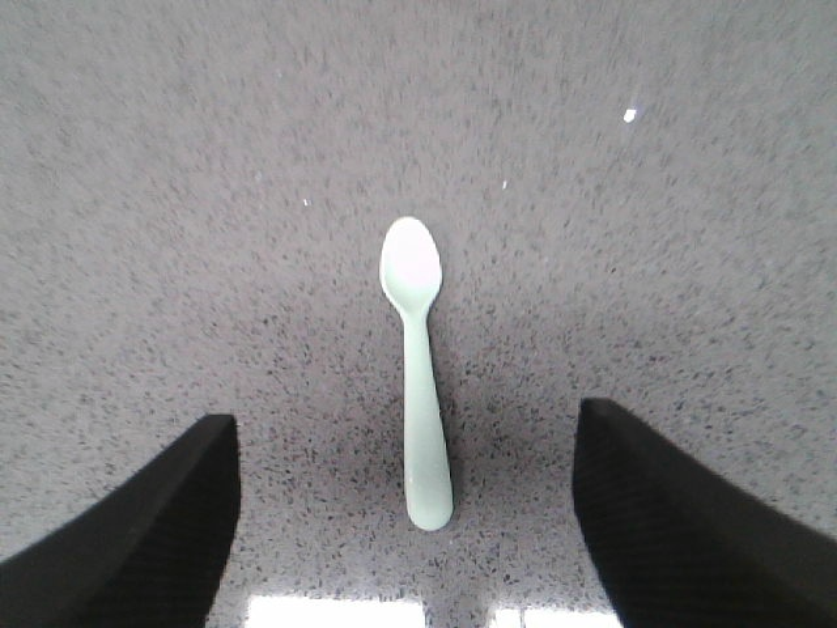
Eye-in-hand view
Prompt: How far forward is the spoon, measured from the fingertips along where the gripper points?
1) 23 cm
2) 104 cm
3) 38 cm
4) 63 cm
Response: 1

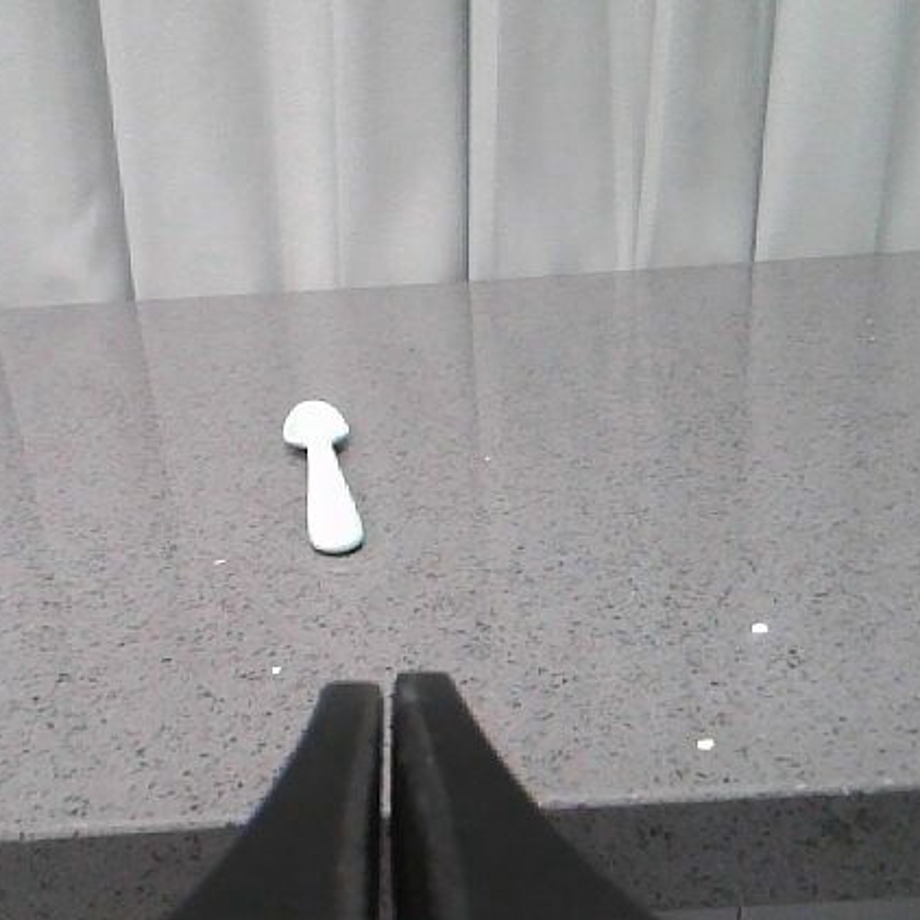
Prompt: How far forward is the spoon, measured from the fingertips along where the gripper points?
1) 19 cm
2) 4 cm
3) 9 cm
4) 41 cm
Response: 4

